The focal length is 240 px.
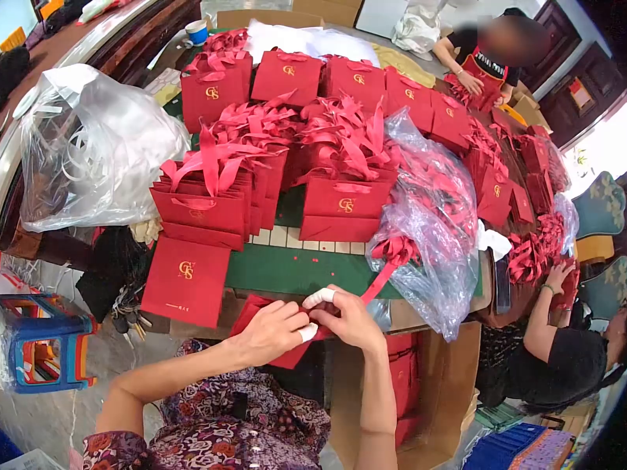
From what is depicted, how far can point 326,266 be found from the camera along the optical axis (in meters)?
0.447

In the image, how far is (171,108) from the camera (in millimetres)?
474

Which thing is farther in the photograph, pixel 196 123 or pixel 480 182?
pixel 480 182

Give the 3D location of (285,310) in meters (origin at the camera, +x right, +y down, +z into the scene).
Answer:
(-0.036, 0.103, 0.315)

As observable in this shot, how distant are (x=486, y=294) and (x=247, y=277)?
59.6 centimetres

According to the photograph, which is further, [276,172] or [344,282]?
[344,282]

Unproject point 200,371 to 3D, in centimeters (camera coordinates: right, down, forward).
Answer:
(-15.5, 19.6, 27.6)

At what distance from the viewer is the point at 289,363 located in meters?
0.410

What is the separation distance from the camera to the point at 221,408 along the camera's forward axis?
366 mm

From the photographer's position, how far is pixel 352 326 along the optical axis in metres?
0.335

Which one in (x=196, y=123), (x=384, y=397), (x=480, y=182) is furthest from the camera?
(x=480, y=182)

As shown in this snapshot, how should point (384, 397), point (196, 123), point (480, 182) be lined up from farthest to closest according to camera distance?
point (480, 182) → point (196, 123) → point (384, 397)

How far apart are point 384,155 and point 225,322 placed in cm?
38.4

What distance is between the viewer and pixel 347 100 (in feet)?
1.482

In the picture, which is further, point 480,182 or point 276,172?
point 480,182

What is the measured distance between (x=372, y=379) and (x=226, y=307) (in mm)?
279

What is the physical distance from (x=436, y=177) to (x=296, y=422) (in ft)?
1.926

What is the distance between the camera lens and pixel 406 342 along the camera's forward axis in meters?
0.751

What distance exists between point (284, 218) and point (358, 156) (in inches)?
7.31

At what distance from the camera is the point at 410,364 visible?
71.8 cm

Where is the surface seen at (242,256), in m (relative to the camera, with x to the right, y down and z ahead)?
(-0.127, 0.040, 0.424)

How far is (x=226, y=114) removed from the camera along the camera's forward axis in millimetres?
389

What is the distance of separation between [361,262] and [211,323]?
29.8 centimetres
